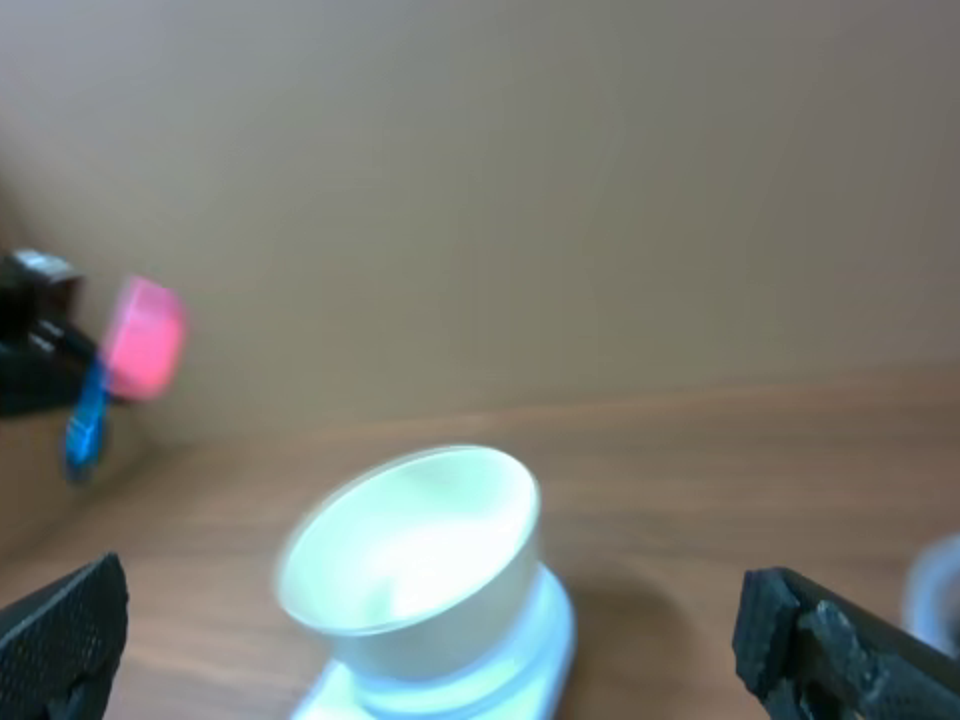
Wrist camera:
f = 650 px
Q: In 3D, how far are the fingertips from the pink scoop?
A: 0.357m
Q: In the approach direction, what's the distance between the fingertips and the scale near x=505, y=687?
A: 0.176m
Q: What lateral offset separates the scale from the gripper's fingertips?
A: right by 0.033m
Q: vertical gripper-frame offset to the scale?
A: down by 0.240m
